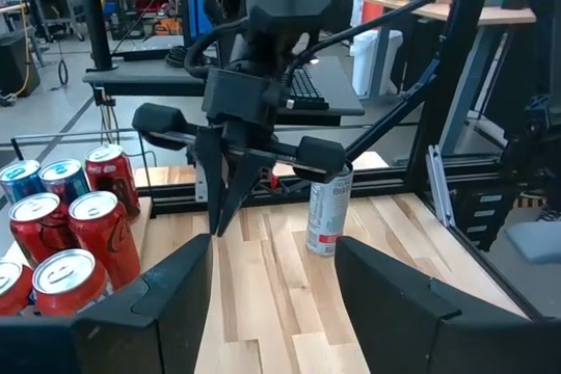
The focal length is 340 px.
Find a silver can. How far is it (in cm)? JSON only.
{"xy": [329, 195], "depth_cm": 47.7}
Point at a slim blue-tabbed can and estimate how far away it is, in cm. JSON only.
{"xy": [18, 177], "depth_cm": 43.1}
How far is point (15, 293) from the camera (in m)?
0.299
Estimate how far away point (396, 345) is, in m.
0.071
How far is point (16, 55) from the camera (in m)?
3.608
